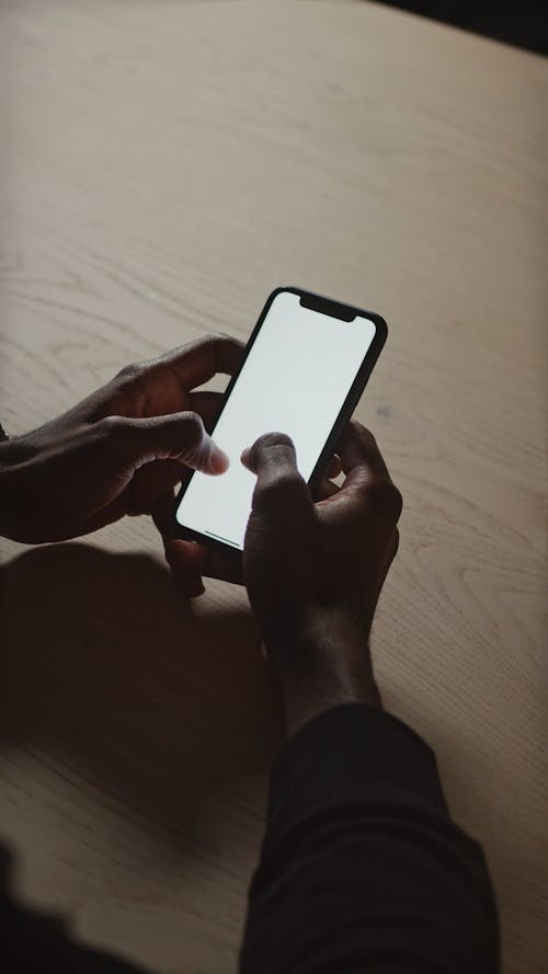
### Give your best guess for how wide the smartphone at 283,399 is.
approx. 0.063 m

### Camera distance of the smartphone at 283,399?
approx. 0.749 m

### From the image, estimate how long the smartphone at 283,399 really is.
approx. 0.147 m

